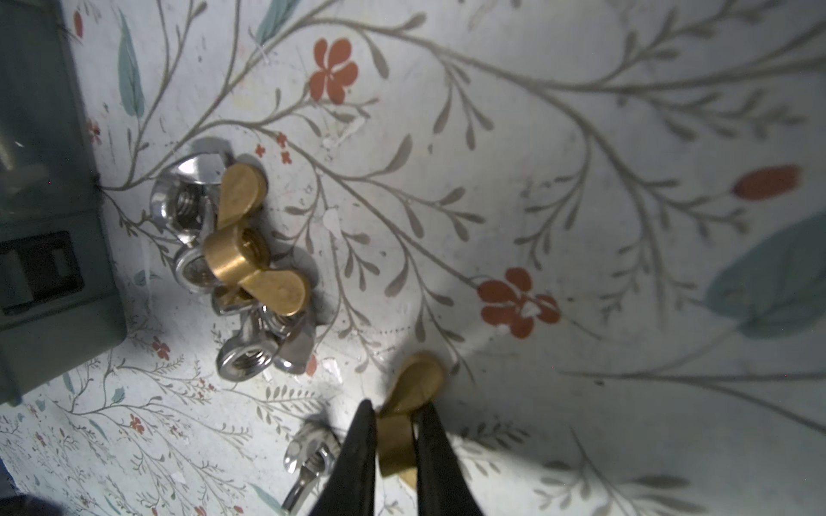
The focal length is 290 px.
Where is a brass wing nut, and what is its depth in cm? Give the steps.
Location: (236, 253)
Edges: (221, 184), (274, 311)
Apparent size = √((274 - 221)² + (311 - 184)²) = 138 px
True size ≈ 4.3 cm
Distance from the camera = focal length · true size / apparent size = 290 · 4.3 / 138 = 9.0 cm
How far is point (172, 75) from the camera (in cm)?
10.1
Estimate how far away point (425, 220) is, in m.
0.079
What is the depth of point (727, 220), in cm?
5.5
